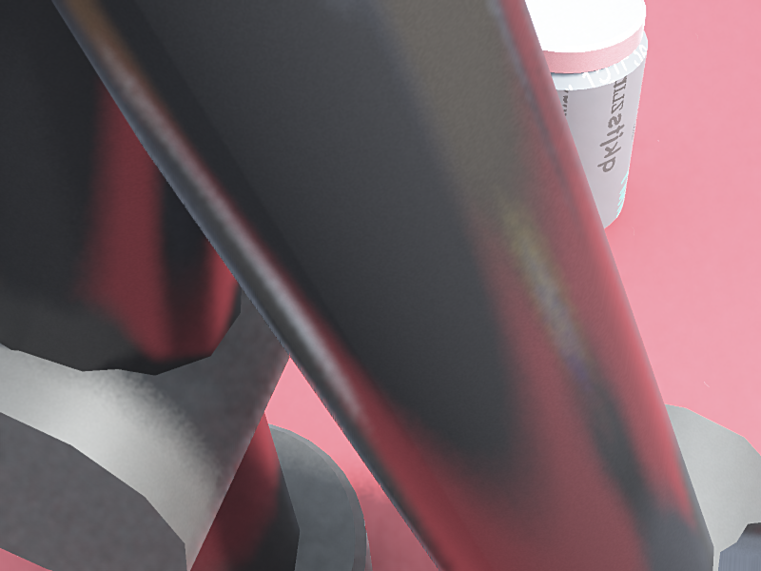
### Is pixel (597, 90) in excess of 28 cm from the lens?
yes

### Is pixel (282, 228) in excess of 30 cm from the lens?
no

### Is pixel (455, 219) in excess of 30 cm from the lens?
no

### Is pixel (247, 523) in excess of 70 cm from the lens?
no

